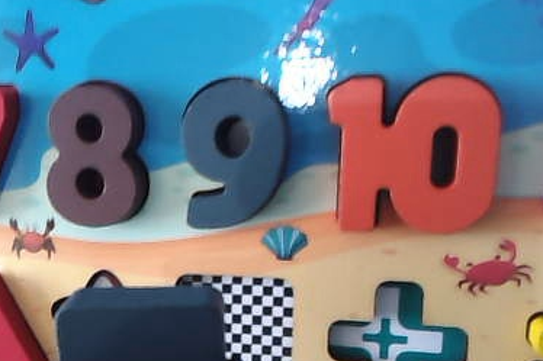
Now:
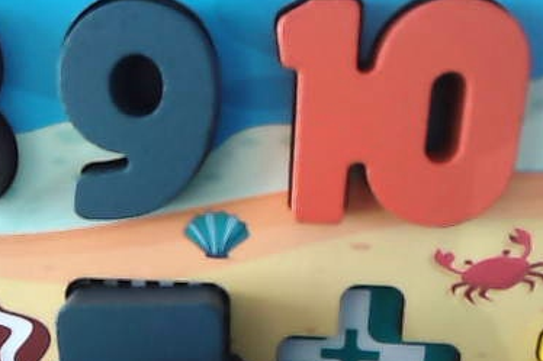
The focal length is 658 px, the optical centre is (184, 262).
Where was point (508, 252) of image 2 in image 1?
[499, 257]
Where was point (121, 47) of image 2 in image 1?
[223, 112]
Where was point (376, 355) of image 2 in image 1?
[405, 339]
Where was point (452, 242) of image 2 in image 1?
[456, 249]
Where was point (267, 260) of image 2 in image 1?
[322, 261]
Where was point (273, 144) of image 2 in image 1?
[325, 176]
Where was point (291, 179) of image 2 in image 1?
[337, 200]
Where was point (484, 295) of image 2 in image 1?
[483, 289]
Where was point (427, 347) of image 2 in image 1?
[444, 333]
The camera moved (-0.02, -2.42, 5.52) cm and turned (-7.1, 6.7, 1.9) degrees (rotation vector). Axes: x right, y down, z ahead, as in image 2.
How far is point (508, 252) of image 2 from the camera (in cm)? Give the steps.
Match in image 1: (499, 257)
Lens distortion: small
Without the rotation = (499, 257) rotated by (7.1, -6.7, -1.9) degrees = (410, 168)
Disparity in x = 410 - 508 = -98 px
Pixels from centre = 410 - 184 = 226 px
Depth = (focal length * move right - pixels from centre * move ahead) / disparity = (658 * (-0.02) - 226 * 5.52) / (-98) = (-13.16 - 1247.52) / (-98) = -1260.68 / (-98) = 12.9 cm
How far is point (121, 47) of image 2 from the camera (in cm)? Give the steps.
Match in image 1: (223, 112)
Lens distortion: small
Without the rotation = (223, 112) rotated by (7.1, -6.7, -1.9) degrees = (139, 23)
Disparity in y = 23 - 47 = -24 px
Pixels from centre = 23 - 262 = -239 px
Depth = (focal length * move down - pixels from centre * move ahead) / disparity = (658 * (-2.42) - (-239) * 5.52) / (-24) = (-1592.36 - (-1319.28)) / (-24) = -273.08 / (-24) = 11.4 cm
